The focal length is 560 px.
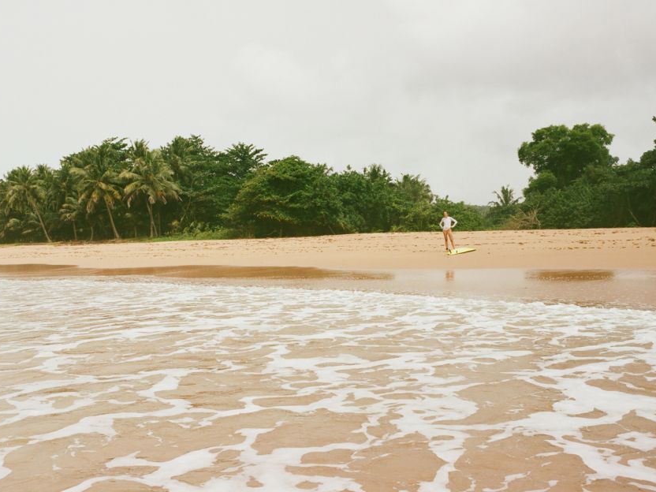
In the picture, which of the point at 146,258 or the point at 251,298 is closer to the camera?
the point at 251,298

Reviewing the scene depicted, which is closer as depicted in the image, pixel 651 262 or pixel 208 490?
pixel 208 490

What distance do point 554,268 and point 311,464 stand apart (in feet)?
45.1

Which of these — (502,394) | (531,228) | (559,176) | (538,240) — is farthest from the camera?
(559,176)

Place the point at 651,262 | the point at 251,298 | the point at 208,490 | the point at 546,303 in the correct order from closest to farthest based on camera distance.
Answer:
the point at 208,490, the point at 546,303, the point at 251,298, the point at 651,262

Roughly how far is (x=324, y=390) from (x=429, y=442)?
135cm

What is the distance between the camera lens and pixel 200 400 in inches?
173

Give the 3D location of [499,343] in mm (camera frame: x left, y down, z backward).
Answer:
(-1903, 1082, -6276)

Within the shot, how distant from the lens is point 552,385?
4673 mm

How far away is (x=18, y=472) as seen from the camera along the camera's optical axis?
3083mm

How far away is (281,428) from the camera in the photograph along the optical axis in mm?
3751

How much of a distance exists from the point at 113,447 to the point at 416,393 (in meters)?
2.30

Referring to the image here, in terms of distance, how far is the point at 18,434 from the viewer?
12.1ft

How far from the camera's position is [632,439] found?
347 cm

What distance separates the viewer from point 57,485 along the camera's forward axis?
2910mm

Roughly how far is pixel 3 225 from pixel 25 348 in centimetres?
6259

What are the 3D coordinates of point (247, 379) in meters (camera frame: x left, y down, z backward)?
(0.71, 1.19, -4.96)

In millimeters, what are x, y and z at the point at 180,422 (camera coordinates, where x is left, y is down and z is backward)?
(1031, 1228, -3876)

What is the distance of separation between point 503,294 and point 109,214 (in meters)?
47.6

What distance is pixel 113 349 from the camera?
20.8 ft

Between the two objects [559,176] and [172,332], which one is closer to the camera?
[172,332]

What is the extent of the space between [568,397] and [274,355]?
113 inches

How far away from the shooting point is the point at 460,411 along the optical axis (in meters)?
4.04
